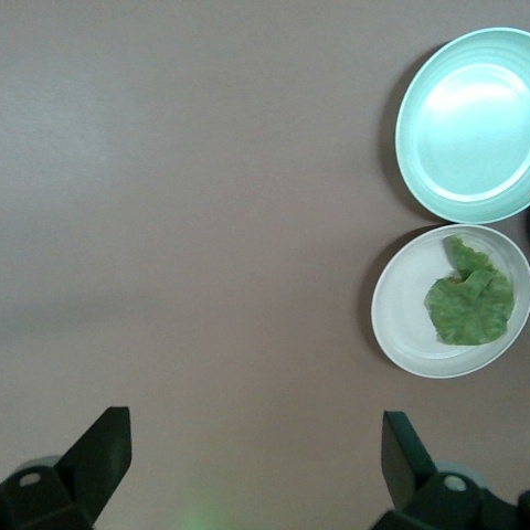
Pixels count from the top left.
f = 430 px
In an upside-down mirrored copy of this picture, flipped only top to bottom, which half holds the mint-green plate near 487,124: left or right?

right

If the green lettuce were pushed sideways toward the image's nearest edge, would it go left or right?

right

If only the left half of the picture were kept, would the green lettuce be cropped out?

yes

